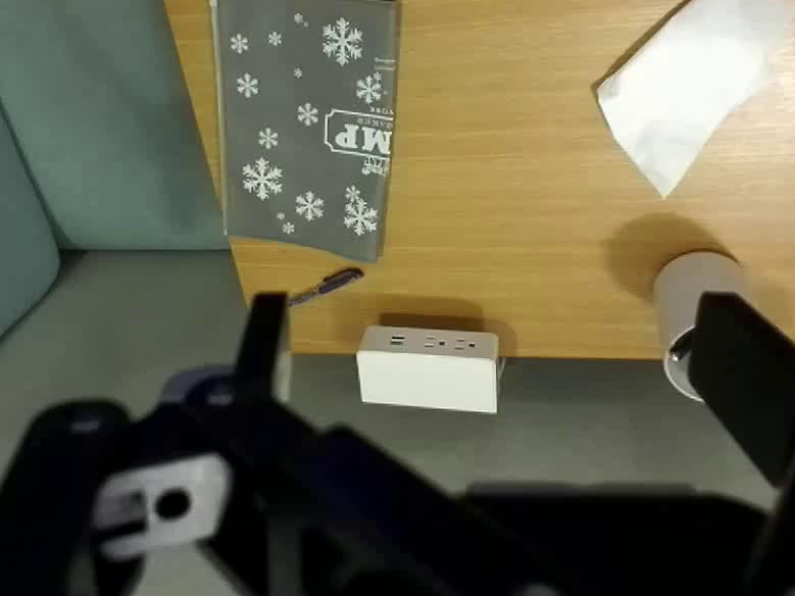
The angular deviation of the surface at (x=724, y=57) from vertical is 90 degrees.
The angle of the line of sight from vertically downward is 37 degrees.
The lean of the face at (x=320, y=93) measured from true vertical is 86 degrees.
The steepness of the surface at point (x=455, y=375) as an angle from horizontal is 1 degree.
